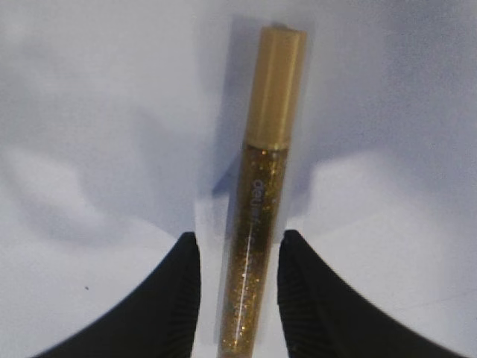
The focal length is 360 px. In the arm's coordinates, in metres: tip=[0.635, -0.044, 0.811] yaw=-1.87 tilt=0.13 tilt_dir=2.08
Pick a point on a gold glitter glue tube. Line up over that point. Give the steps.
Gold glitter glue tube: at (258, 223)
Going straight down, the gripper lands at: (237, 235)
Gap right in the picture ≈ 0.007 m
Gap up in the picture ≈ 0.006 m
Picture right, in the arm's axes = (cos(yaw), sin(yaw)) = (cos(-1.87), sin(-1.87)) = (-0.295, -0.956)
Picture up, in the arm's axes = (-sin(yaw), cos(yaw)) = (0.956, -0.295)
Move = gap right × picture right + gap up × picture up = 0.007 × (-0.295, -0.956) + 0.006 × (0.956, -0.295) = (0.004, -0.008) m
Goal = tip + move = (0.635, -0.044) + (0.004, -0.008) = (0.639, -0.052) m
Length of the move = √(0.004² + (-0.008)²) = 0.009 m
Lined up to begin with (within 0.02 m)? 0.009 < 0.02, so yes
